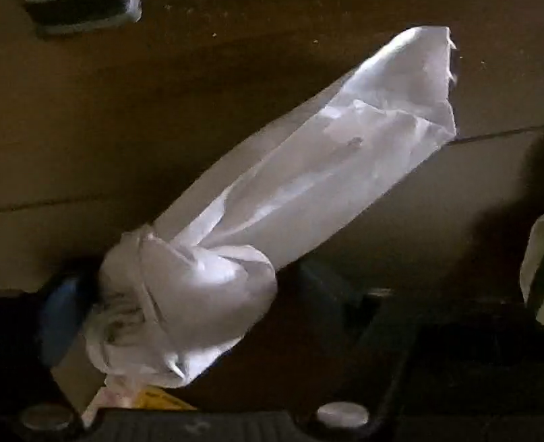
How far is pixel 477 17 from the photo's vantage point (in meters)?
0.18

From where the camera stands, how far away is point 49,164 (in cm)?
15.6

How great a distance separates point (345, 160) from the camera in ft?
0.52

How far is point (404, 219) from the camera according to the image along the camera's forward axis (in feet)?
0.60

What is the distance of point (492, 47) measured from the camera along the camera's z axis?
181 mm

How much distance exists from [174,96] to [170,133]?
0.01 m

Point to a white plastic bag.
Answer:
(269, 185)

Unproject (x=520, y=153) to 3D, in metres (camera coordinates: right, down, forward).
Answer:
(0.104, -0.024, 0.190)

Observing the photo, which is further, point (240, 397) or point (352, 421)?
point (240, 397)

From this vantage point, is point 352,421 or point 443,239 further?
point 443,239

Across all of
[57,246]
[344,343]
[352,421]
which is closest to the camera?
[352,421]

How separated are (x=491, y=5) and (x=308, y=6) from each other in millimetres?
81

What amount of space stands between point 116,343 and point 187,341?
2.1cm

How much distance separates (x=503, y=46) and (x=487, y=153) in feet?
0.15

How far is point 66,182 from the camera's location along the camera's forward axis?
158 mm

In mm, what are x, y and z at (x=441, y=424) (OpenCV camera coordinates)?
(25, 29, 65)

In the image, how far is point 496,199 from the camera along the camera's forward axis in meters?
0.19

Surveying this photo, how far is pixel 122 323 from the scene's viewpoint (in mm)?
132
